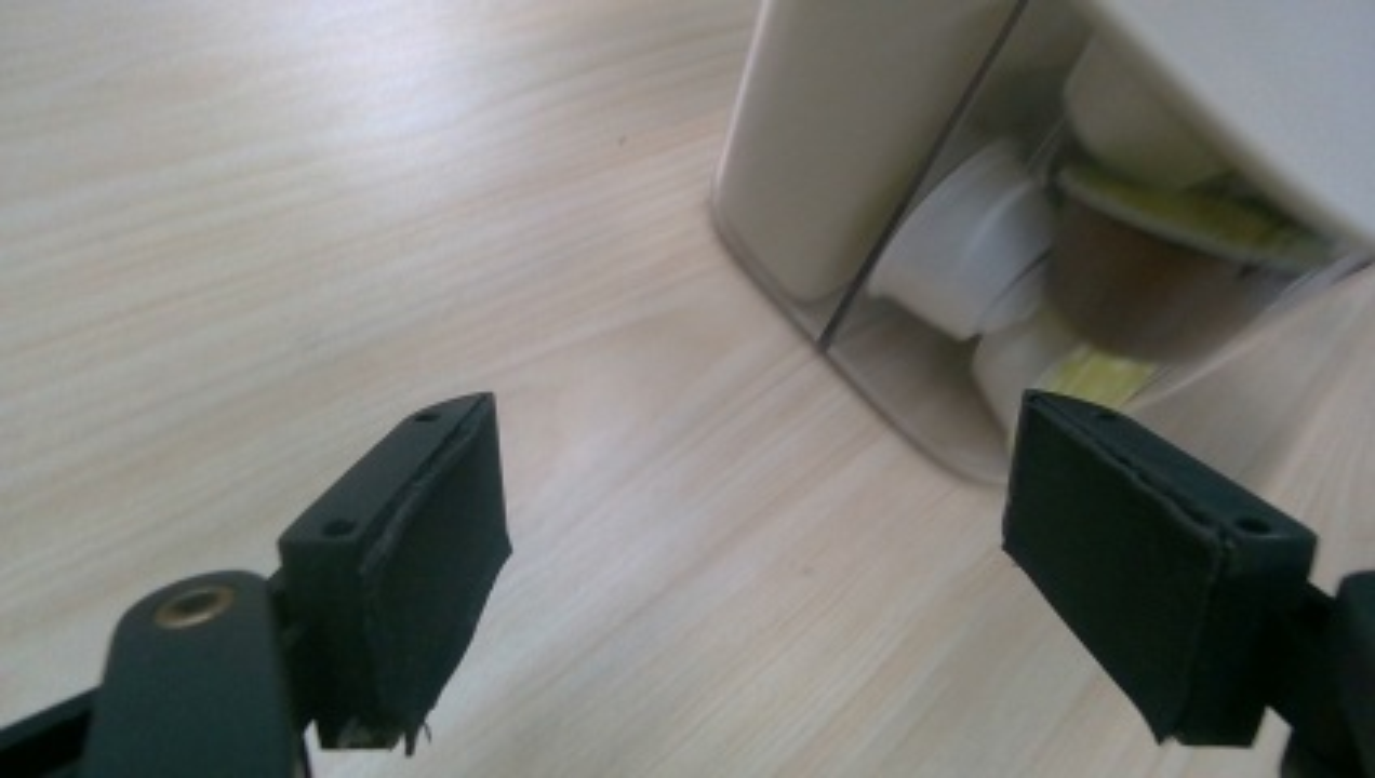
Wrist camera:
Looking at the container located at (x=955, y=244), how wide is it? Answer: 4.1 centimetres.
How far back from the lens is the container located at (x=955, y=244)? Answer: 17.3 centimetres.
